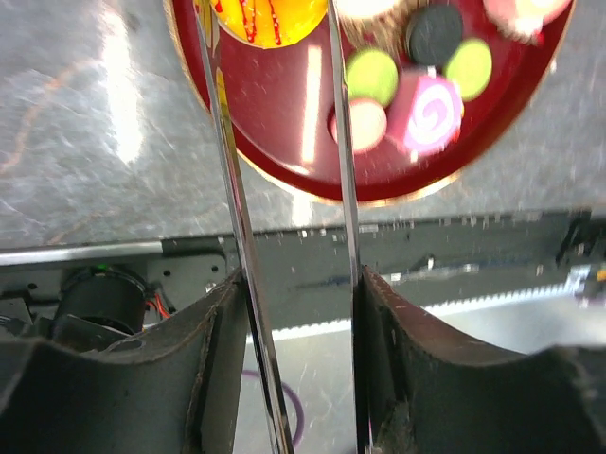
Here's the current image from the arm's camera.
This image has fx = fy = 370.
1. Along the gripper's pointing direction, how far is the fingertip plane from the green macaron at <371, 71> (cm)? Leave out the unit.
19.1
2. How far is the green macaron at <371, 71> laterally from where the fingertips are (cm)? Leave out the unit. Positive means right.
5.1
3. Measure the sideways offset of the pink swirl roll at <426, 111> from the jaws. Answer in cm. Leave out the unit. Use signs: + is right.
9.2
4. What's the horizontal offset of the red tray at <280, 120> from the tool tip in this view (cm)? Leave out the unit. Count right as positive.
-1.9
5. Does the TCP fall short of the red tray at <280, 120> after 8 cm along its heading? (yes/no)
yes
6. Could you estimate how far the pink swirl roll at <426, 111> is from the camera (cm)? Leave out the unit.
28.0
